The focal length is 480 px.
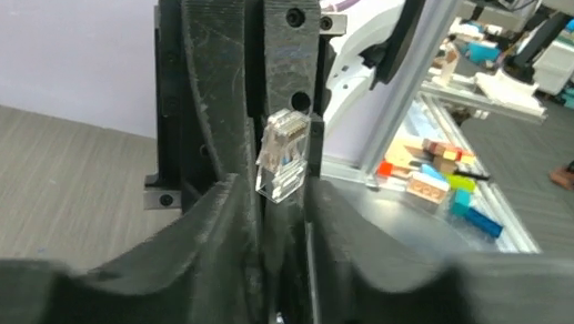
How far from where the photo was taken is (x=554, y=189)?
3.016m

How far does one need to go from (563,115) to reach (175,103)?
480.8 centimetres

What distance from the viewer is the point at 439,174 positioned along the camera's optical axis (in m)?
0.873

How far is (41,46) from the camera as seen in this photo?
2.233ft

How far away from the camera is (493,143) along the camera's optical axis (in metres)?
3.303

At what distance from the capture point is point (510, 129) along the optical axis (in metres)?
3.607

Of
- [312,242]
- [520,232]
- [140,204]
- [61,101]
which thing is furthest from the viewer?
[520,232]

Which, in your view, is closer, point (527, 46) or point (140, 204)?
point (140, 204)

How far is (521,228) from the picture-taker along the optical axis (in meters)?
0.887

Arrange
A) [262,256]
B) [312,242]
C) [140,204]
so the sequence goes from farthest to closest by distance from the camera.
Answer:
[140,204] → [262,256] → [312,242]

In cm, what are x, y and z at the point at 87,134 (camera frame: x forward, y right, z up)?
(70.9, -29.8, 4.1)

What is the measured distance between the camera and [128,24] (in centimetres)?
67.4

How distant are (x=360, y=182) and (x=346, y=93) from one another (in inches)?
14.03

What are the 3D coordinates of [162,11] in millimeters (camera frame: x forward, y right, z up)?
(176, -47, 56)

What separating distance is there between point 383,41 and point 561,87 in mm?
4595

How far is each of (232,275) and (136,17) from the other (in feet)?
2.050

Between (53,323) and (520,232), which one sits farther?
(520,232)

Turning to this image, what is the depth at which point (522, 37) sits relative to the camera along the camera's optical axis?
1.281m

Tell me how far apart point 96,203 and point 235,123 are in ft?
1.643

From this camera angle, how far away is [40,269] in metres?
0.035

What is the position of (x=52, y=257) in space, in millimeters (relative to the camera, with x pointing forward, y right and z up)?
(527, -257, -105)

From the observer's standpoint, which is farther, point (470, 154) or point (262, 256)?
point (470, 154)

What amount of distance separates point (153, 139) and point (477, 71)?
1012 mm
